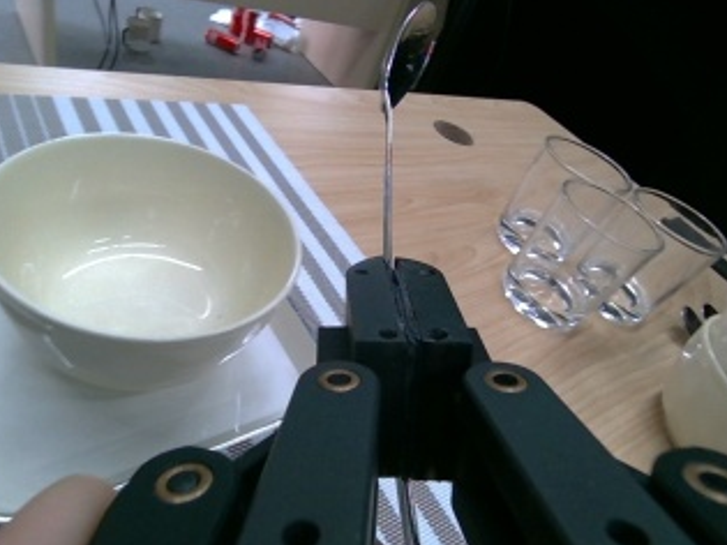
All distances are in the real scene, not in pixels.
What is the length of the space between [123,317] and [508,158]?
454 millimetres

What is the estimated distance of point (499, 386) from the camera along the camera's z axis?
7.4 centimetres

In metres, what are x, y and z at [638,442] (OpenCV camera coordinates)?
(0.168, 0.104, 0.311)

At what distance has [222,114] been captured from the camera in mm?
406

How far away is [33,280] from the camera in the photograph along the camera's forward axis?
216mm

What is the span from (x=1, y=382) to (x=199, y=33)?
227.0cm

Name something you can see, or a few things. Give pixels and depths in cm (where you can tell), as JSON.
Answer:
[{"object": "spoon", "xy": [388, 158]}, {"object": "bowl", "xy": [135, 250], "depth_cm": 25.9}]

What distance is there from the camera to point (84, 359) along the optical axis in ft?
0.546

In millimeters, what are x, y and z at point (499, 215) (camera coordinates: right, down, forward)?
(123, -51, 457)

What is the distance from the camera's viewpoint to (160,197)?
24.2cm

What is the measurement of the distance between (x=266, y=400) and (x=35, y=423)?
0.094m

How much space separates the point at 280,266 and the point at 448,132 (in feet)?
1.288

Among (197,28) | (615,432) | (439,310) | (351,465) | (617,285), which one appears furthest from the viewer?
(197,28)

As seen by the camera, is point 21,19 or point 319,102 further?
point 21,19

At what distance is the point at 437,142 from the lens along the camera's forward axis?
20.62 inches

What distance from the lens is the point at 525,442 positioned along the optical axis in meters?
0.061

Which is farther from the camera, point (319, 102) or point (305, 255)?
point (319, 102)

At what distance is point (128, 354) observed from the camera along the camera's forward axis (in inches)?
6.39
